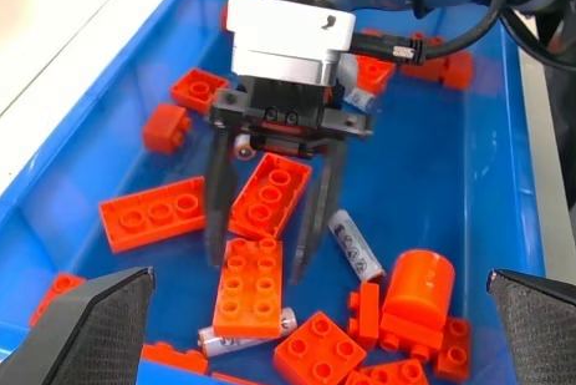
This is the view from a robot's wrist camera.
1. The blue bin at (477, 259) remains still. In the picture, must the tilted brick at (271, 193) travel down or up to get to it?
Down.
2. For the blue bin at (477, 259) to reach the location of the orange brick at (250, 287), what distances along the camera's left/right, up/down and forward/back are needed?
11.5 centimeters to the left; 1.2 centimeters down; 2.3 centimeters back.
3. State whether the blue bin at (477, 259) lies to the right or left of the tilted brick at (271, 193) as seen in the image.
Right.
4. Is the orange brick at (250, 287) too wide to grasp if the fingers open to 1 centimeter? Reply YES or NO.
YES.
